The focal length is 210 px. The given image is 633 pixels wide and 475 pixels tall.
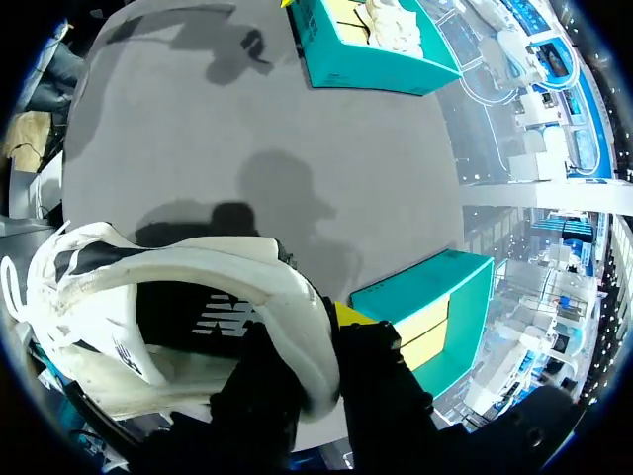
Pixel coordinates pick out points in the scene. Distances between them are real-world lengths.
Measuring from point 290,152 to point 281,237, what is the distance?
14.3 centimetres

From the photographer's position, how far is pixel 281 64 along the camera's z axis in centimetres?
31.1

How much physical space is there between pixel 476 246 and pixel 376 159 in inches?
17.11

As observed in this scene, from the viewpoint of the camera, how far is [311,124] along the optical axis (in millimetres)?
341

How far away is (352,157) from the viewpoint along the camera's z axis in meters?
0.370

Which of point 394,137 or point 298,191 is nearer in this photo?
point 298,191

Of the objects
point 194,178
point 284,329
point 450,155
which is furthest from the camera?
point 450,155

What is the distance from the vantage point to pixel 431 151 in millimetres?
427

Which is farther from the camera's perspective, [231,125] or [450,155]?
[450,155]

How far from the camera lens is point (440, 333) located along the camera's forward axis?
499mm

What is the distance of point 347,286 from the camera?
39.0cm

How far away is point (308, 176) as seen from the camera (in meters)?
0.349

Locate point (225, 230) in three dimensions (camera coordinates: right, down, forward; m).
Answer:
(-0.156, 0.003, 0.317)

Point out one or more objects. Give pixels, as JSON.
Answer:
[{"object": "white shoe", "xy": [178, 296]}]

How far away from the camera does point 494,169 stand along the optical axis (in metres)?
0.525

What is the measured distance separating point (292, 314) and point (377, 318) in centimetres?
26.6

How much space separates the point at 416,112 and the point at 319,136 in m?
0.263

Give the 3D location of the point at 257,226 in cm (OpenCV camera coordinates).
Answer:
(-10.3, -0.4, 33.2)
